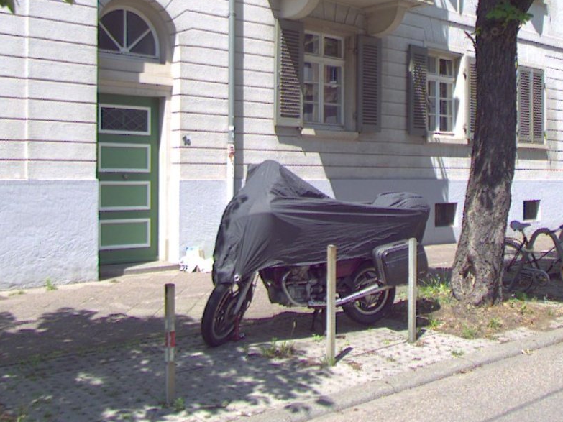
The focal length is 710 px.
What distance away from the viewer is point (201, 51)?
33.9 ft

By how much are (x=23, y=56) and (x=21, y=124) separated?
0.78 m

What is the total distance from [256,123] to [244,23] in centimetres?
149

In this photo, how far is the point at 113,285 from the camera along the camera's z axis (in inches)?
343

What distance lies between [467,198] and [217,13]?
489cm

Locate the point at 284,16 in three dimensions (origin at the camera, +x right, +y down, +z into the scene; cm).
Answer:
(4, -300, 1126)

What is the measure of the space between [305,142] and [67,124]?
14.1 feet

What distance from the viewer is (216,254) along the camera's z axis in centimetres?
613

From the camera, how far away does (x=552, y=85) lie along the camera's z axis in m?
17.0

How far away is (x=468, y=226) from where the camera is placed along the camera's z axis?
7.71m

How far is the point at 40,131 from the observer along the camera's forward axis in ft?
28.1

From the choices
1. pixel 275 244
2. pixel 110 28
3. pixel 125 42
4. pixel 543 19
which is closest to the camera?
pixel 275 244

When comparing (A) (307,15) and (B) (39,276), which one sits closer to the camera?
(B) (39,276)

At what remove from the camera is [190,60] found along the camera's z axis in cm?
1021

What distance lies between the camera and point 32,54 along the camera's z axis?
27.6 feet

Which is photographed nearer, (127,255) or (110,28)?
(127,255)

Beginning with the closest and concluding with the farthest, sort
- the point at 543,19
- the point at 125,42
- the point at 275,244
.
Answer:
1. the point at 275,244
2. the point at 125,42
3. the point at 543,19

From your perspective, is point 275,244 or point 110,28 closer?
point 275,244

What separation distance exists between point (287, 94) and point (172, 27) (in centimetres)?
218

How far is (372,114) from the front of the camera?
12.7 meters

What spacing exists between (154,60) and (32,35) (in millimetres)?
2149

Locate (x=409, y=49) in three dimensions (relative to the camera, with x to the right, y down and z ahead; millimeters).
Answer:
(2422, -2951, 13425)

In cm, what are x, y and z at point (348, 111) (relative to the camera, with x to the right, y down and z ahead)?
(118, -169, 1254)
